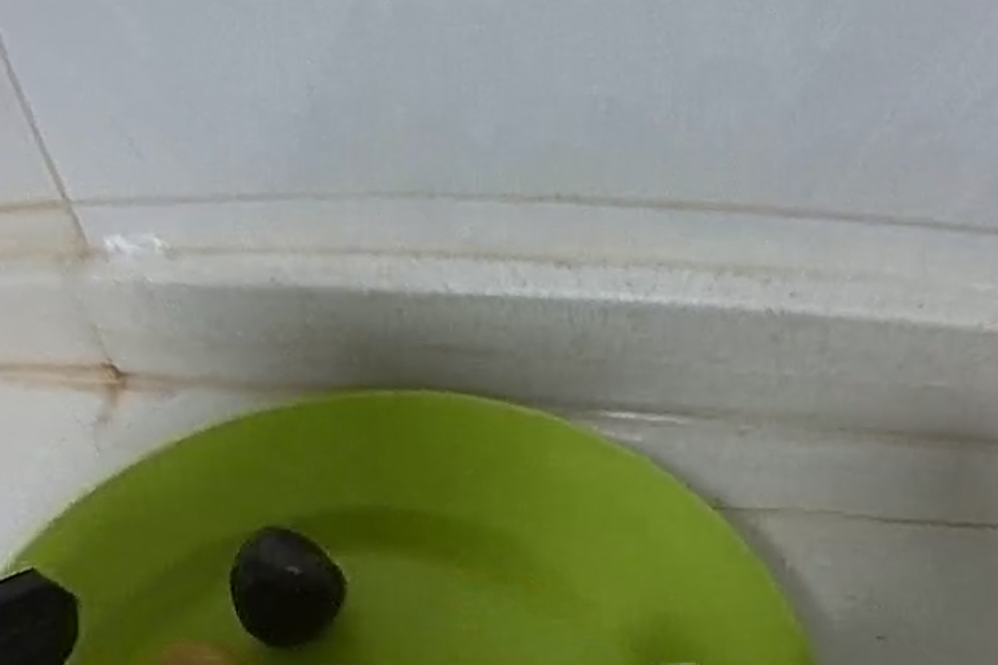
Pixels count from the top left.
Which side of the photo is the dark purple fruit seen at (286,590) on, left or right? left
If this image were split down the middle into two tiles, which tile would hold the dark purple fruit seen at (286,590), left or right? left
